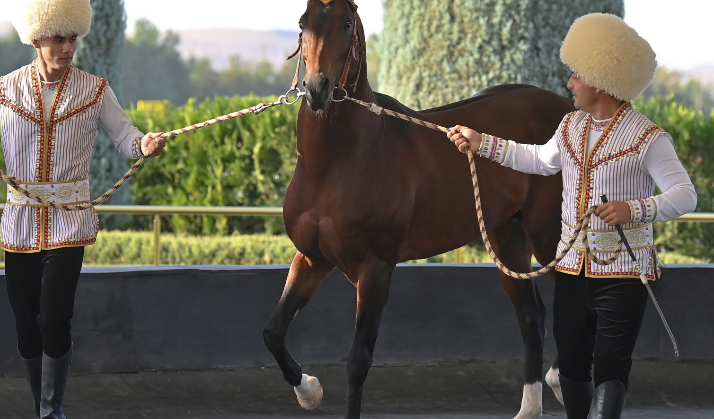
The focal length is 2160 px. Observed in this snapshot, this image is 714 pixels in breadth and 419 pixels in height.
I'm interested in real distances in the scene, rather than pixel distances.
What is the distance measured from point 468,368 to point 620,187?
16.6 ft

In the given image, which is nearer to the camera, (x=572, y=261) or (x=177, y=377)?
(x=572, y=261)

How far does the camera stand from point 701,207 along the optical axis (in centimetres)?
2462

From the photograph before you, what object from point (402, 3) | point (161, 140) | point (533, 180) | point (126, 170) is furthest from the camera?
point (126, 170)

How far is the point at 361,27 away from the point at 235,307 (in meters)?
2.88

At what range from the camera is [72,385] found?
1130 centimetres

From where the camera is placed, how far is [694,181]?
957 inches

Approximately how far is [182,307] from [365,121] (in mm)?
2620

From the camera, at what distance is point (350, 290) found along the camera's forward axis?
41.0ft

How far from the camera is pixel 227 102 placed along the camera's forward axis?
91.7ft

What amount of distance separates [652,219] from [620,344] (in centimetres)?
51

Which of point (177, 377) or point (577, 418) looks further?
point (177, 377)

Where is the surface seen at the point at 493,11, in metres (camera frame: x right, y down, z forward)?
(1.46, -2.12, 23.15)

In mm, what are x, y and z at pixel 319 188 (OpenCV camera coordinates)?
(-167, -91, 9491)

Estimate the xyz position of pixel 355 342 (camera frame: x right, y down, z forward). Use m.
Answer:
(-0.01, 0.59, 9.53)

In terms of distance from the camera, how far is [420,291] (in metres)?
12.7

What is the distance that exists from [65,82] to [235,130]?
672 inches

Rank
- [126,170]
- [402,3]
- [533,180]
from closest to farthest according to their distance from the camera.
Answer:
[533,180] → [402,3] → [126,170]

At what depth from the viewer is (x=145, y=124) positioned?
2886 cm

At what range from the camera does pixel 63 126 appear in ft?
29.2

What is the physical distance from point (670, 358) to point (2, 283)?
14.0 ft

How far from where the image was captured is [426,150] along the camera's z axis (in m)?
10.3

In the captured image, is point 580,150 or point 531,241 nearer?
point 580,150
